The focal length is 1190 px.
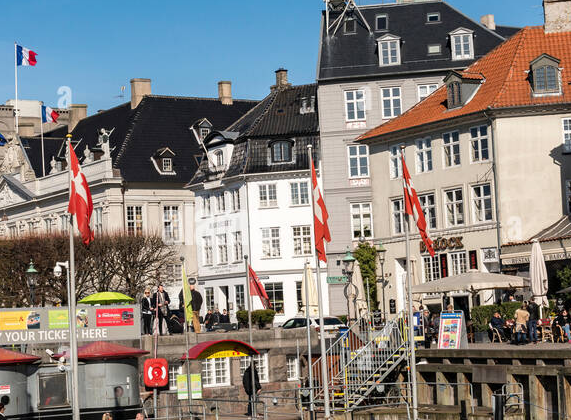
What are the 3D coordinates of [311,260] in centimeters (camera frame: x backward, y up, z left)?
(-7535, -320, -163)

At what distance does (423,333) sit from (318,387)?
763 cm

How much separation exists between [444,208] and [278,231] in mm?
14313

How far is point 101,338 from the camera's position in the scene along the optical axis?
37.1 meters

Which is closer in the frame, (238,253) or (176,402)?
(176,402)

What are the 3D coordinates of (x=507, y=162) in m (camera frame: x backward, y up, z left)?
(-58.50, 2.27, -10.71)

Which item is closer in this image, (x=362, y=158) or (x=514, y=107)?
(x=514, y=107)

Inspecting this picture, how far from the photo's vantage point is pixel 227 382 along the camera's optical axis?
5387 cm

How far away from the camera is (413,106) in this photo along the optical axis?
68274 millimetres

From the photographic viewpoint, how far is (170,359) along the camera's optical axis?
50.7 meters

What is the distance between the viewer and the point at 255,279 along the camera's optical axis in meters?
43.1

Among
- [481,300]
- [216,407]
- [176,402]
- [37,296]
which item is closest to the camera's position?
[216,407]

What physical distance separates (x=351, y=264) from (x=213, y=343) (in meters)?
25.8

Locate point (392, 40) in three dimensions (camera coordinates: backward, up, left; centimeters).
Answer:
(-7127, 995, -626)

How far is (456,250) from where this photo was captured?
6074cm

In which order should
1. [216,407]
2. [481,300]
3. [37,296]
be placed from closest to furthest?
1. [216,407]
2. [481,300]
3. [37,296]

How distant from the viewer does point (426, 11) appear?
73391 millimetres

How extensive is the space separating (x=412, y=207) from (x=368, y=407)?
715 cm

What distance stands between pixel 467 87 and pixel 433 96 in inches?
157

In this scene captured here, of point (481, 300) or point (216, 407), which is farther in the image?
point (481, 300)

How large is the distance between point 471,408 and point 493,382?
1.56 meters

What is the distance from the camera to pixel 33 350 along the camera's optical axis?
3971 cm

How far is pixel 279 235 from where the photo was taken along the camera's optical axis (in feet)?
241
